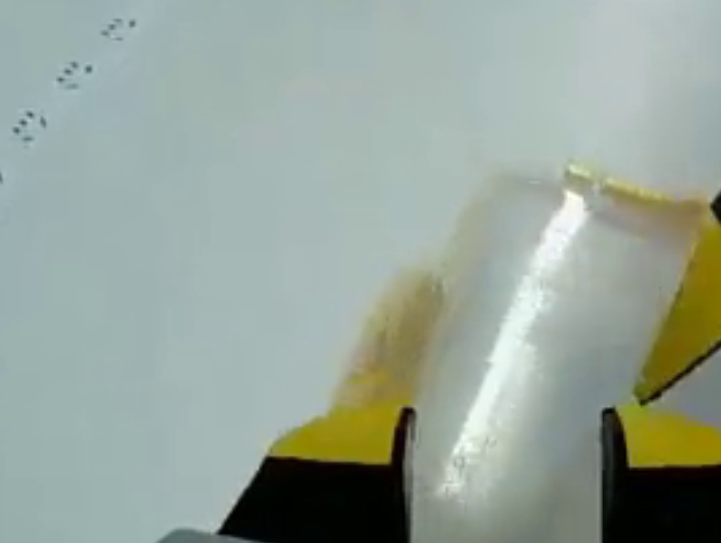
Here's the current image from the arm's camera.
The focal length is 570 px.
Camera-to-white counter at [195, 179] range? Answer in centimeters.
26.6 centimetres
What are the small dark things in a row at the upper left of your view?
They are clusters of small dark marks on the pale surface, though I can't tell what they are for.
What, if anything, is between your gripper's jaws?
A shiny, silvery or clear object with a bright streak of glare is between my jaws.
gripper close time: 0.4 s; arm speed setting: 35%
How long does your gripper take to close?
My gripper takes 0.4 s to close.
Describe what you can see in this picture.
Yellow and black gripper parts surround a shiny, pale object with yellowish edges, over a plain light grey surface with a row of small dark marks in one corner.
